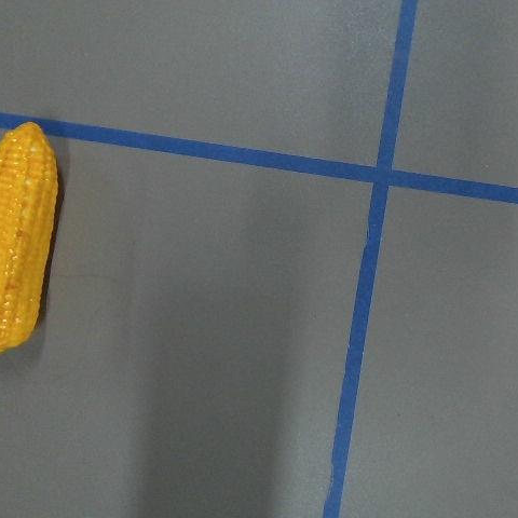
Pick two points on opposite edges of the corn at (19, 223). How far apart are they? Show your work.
Physical size: about 12.9 cm
Edges: (19, 126), (19, 344)
Size in the image = 344 - 126 = 218 px
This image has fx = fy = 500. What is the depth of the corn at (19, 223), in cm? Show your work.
Distance from the camera = focal length * physical size / size in the image = 500 * 12.9 / 218 = 29.6 cm
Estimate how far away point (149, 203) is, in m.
0.322
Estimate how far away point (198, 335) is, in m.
0.320
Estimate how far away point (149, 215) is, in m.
0.322
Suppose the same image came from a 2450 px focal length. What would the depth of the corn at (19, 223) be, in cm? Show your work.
Distance from the camera = focal length * physical size / size in the image = 2450 * 12.9 / 218 = 145.0 cm
